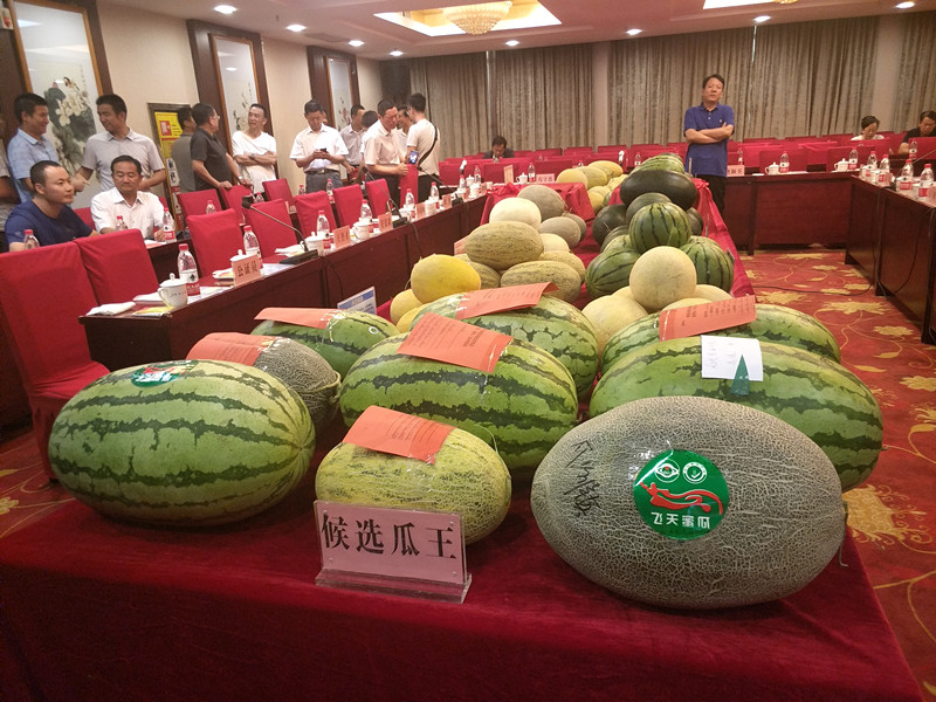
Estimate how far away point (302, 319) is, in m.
1.360
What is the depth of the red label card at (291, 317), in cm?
136.6
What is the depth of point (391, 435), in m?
0.870
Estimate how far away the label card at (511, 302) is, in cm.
120.8
